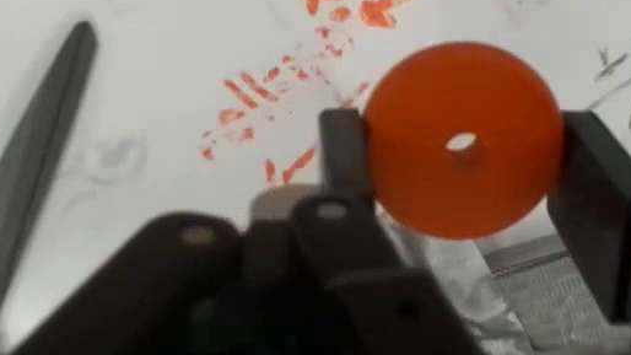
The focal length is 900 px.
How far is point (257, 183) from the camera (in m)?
0.229
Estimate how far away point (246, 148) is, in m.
0.227
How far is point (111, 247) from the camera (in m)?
0.234
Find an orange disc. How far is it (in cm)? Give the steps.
Pixel: (460, 109)
Edge pixels: (453, 43), (477, 238)
Size in the image = sqrt((477 - 453)^2 + (238 - 43)^2) = 196 px
Actual size: about 3.6 cm
Depth = focal length * actual size / size in the image = 900 * 3.6 / 196 = 16.5 cm
